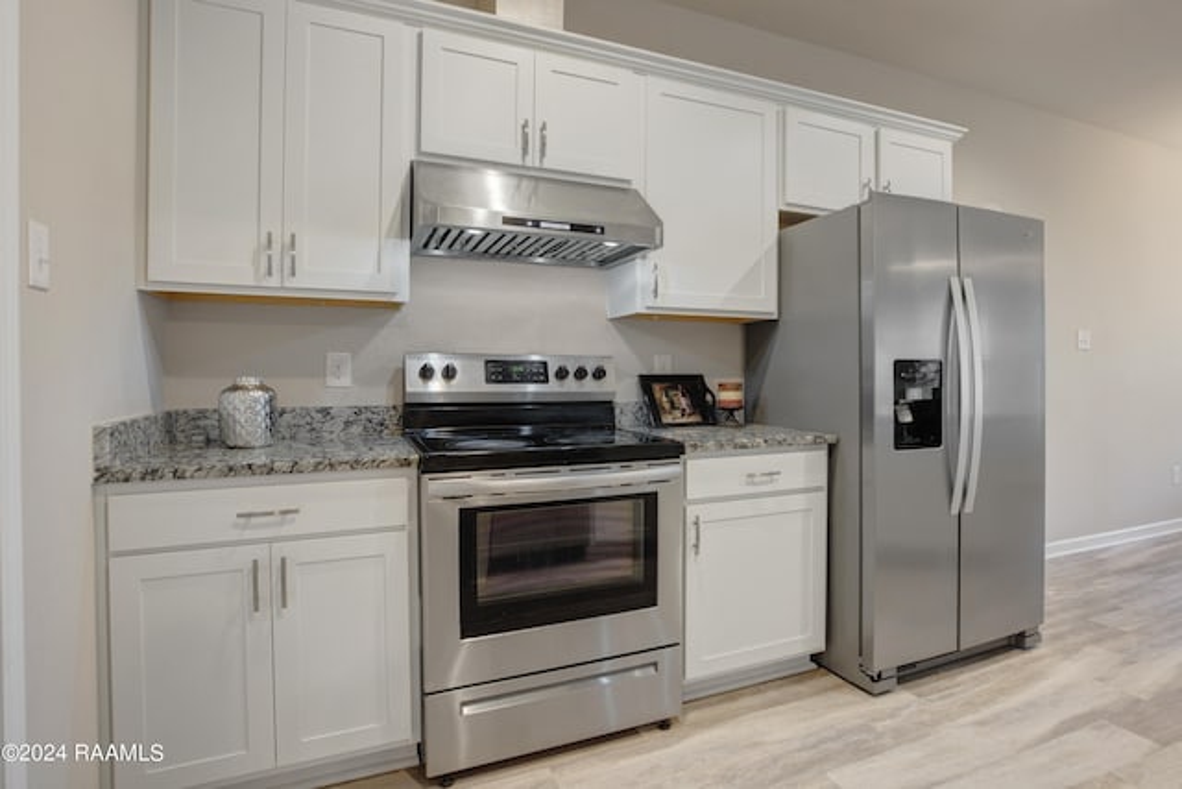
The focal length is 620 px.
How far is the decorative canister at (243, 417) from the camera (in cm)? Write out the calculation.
Endpoints: (247, 376), (247, 448)
Real size ≈ 22.0 cm
Size in pixels = 448 - 376 = 72 px
Depth = focal length · real size / size in pixels = 620 · 22.0 / 72 = 189.4 cm
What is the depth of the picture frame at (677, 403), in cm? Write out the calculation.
Endpoints: (644, 399), (716, 399)
Real size ≈ 31.9 cm
Size in pixels = 716 - 644 = 72 px
Depth = focal length · real size / size in pixels = 620 · 31.9 / 72 = 274.7 cm
